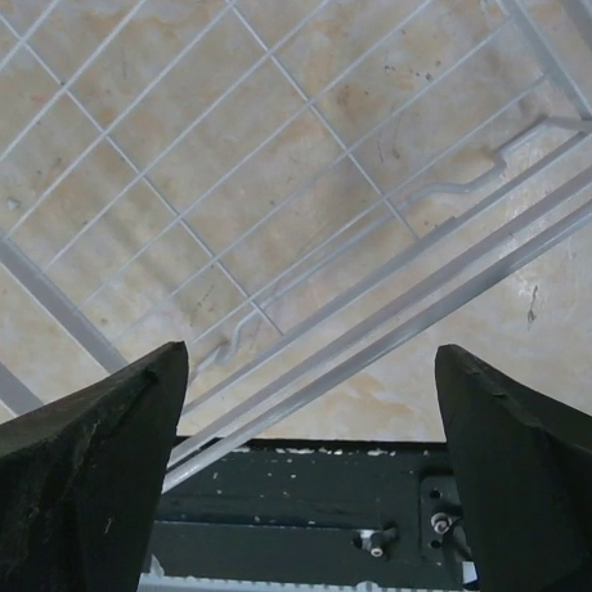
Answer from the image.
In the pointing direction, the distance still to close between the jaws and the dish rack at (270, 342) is 4 in.
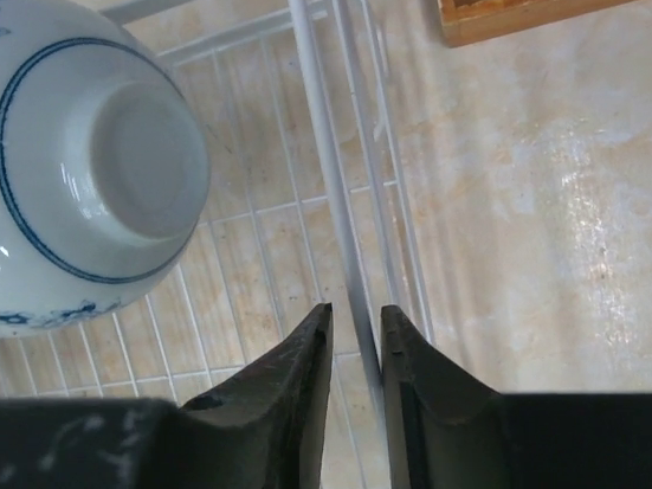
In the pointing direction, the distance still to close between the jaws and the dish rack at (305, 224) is 5 in.
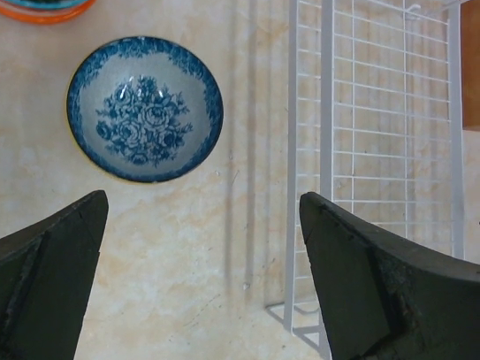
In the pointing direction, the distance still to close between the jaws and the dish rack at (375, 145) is 9 in.
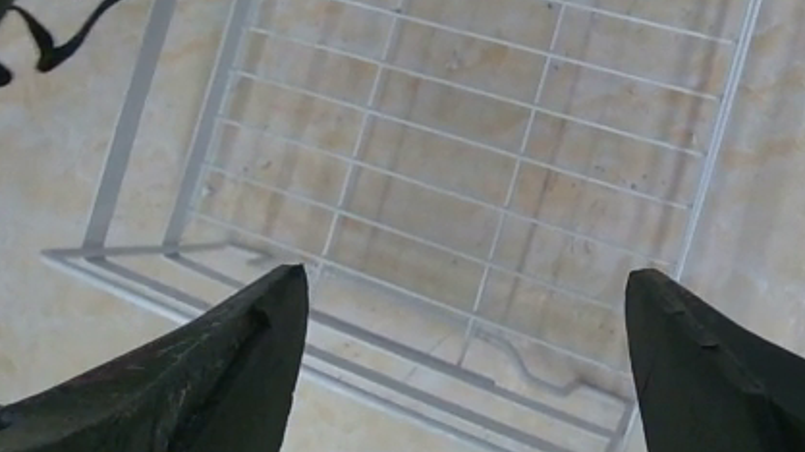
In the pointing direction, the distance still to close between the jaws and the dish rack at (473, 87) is 9 in.
